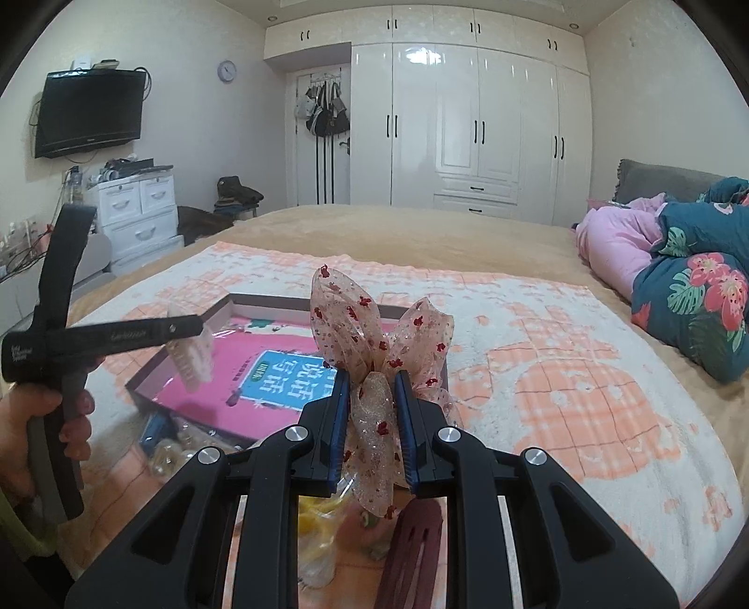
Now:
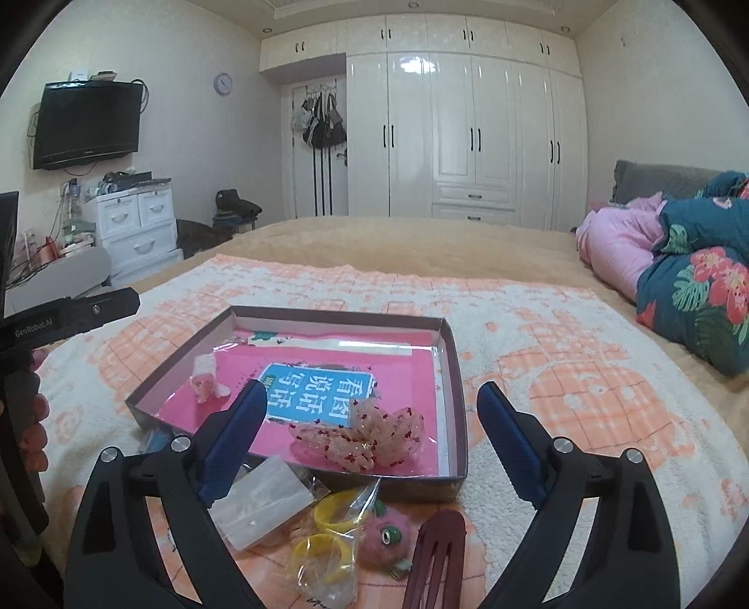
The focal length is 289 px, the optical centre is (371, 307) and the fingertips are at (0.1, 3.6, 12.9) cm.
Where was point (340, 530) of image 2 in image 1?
[322, 510]
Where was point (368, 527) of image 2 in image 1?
[348, 509]
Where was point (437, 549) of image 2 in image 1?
[414, 534]
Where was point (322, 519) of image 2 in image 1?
[307, 499]
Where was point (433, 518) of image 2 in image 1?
[411, 505]
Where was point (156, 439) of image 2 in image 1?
[154, 422]
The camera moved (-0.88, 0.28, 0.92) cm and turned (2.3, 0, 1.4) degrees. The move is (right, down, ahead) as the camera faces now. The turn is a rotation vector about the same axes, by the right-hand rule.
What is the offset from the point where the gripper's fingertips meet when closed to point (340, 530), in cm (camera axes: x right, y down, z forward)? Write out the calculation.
In image 1: (322, 510)
Lens distortion: too large to triangulate
Depth by eye ≈ 12.3 cm
Right of the camera ≈ -1.7 cm
Down from the camera ≈ 12.2 cm
From the fingertips = (right, down, depth) - fingertips = (-1.7, 12.2, 12.3) - (0.1, 3.6, 12.9) = (-1.8, 8.6, -0.6) cm
Would closing now pinch that exact spot? no
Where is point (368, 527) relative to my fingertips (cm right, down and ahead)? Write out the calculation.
In image 1: (348, 509)
Lens distortion: too large to triangulate
Depth by eye ≈ 12.9 cm
Right of the camera ≈ -0.2 cm
Down from the camera ≈ 12.5 cm
From the fingertips = (right, down, depth) - fingertips = (-0.2, 12.5, 12.9) - (0.1, 3.6, 12.9) = (-0.3, 8.9, 0.0) cm
Would closing now pinch that exact spot? no
